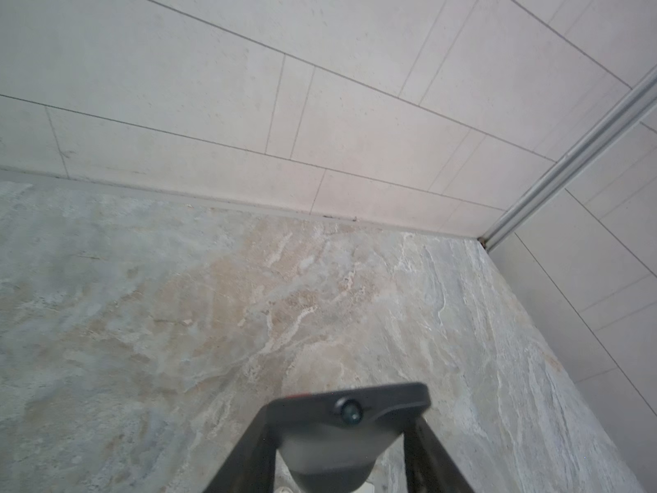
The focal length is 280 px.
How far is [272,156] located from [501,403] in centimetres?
46.7

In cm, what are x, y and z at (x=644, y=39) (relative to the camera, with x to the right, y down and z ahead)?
(46.2, -28.2, 40.9)

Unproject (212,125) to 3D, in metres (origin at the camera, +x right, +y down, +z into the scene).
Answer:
(-0.149, -0.145, 0.368)

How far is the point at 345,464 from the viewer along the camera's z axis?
85mm

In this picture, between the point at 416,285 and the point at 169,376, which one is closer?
the point at 169,376

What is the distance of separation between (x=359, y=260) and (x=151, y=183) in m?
0.321

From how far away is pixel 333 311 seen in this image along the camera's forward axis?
0.366m

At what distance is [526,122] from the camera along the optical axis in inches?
18.51

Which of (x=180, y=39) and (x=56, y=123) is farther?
(x=56, y=123)

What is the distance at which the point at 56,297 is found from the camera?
0.864 ft

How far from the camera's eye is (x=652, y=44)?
16.42 inches

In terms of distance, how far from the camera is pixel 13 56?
0.929 ft

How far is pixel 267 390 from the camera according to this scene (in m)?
0.275

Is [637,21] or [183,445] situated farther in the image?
[637,21]

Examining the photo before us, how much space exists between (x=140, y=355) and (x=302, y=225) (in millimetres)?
265

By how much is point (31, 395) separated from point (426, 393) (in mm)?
302

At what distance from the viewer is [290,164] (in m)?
0.432
